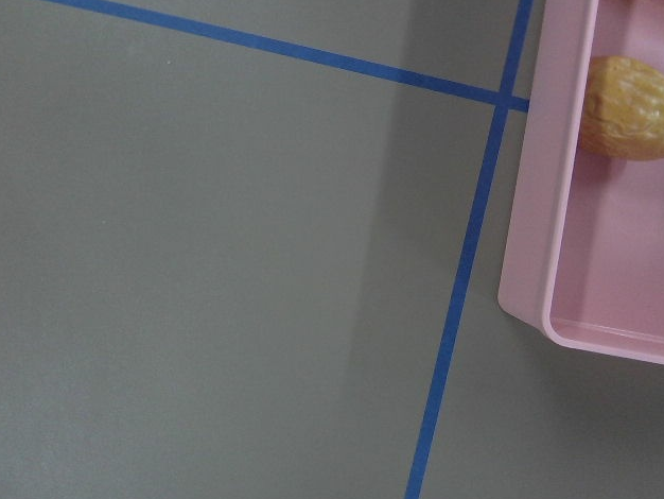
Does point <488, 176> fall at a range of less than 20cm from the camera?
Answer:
No
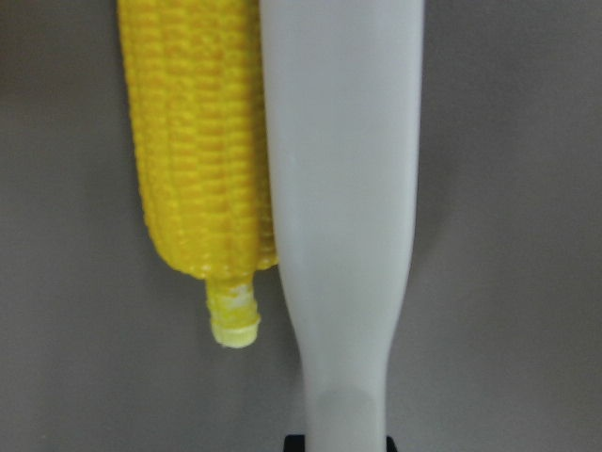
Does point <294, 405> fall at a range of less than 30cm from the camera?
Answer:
Yes
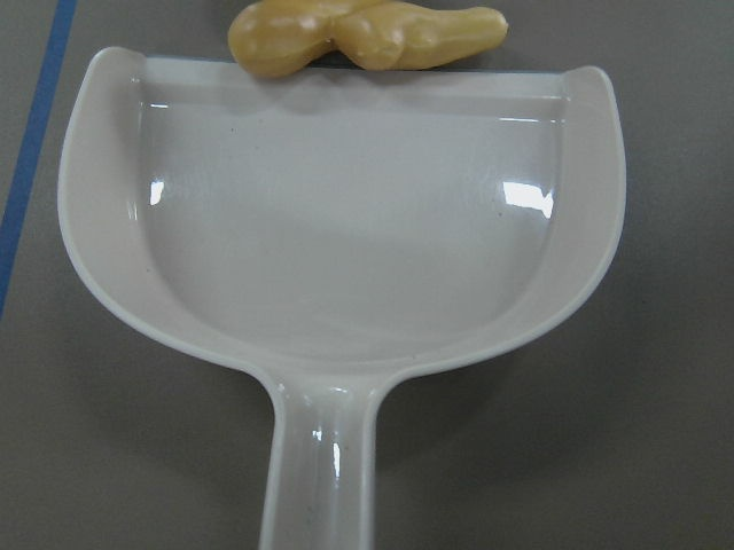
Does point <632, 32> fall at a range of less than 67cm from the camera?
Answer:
Yes
